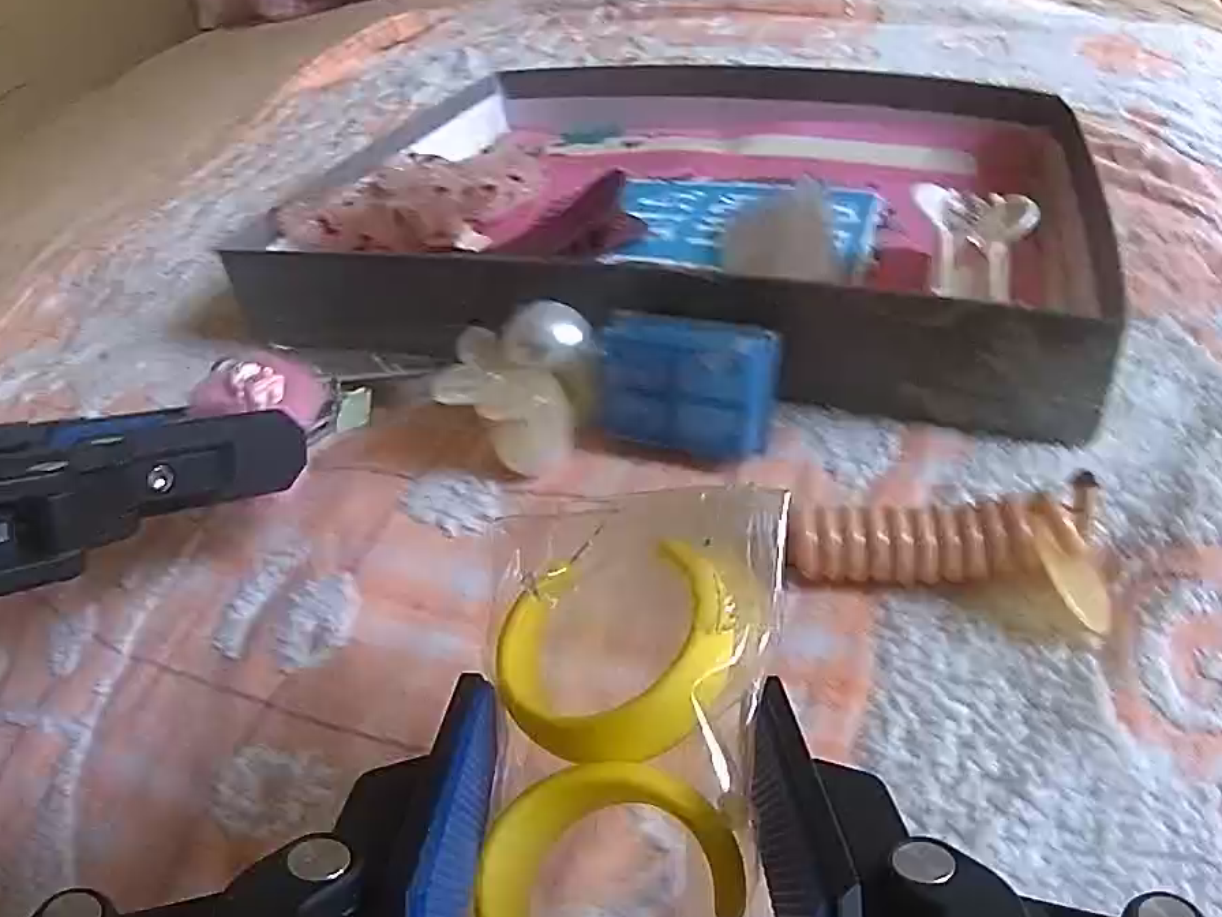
For my lab report, what is the width of the blue box at column 682, row 382?
1) 4.3cm
2) 2.6cm
Answer:
1
What depth does the camera see the orange spiral clip at column 1031, row 536 at?
1) 16.6cm
2) 31.1cm
Answer:
1
Depth to the blue box at column 682, row 382, please.
1) 20.2cm
2) 11.5cm
Answer:
1
